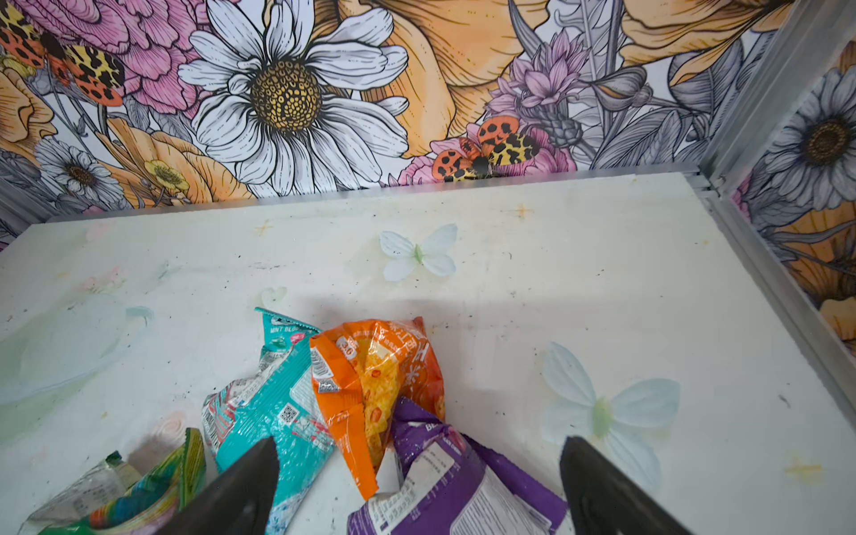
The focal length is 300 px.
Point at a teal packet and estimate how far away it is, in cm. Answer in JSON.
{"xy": [265, 405], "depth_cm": 23.0}
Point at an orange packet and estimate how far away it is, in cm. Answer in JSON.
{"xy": [372, 357], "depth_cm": 23.7}
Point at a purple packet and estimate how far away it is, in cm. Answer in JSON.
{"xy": [465, 491], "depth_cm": 18.0}
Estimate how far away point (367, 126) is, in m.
0.419
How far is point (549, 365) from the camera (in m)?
0.273
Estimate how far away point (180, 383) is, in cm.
32.4
